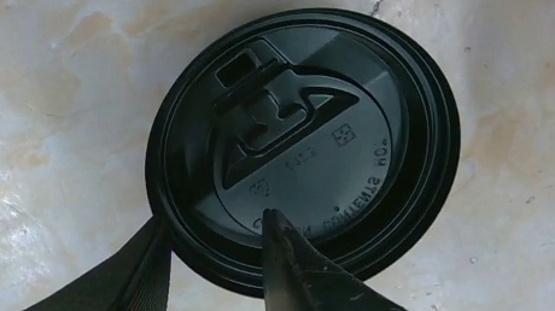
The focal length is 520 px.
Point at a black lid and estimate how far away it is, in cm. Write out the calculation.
Position in the image: (304, 128)
Endpoints: (146, 174), (457, 124)
Size in pixels = sqrt((457 - 146)^2 + (174 - 124)^2) = 315 px
True size ≈ 9.2 cm
Depth = focal length * true size / size in pixels = 520 * 9.2 / 315 = 15.2 cm
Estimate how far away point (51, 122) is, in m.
0.164
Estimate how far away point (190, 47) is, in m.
0.160
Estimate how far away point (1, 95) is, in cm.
16.0
